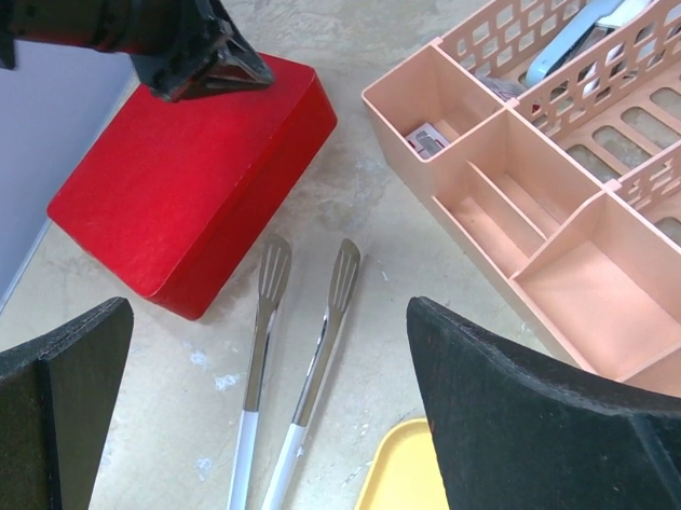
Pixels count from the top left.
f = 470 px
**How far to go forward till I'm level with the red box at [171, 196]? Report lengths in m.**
I'd say 0.222 m.

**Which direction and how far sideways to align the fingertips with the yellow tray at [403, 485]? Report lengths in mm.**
Roughly 89 mm right for the yellow tray at [403, 485].

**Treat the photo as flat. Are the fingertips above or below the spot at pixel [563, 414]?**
In the photo, the fingertips are above the spot at pixel [563, 414].

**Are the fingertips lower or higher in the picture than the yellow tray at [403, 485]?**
In the picture, the fingertips appear higher than the yellow tray at [403, 485].

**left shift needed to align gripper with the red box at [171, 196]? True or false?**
True

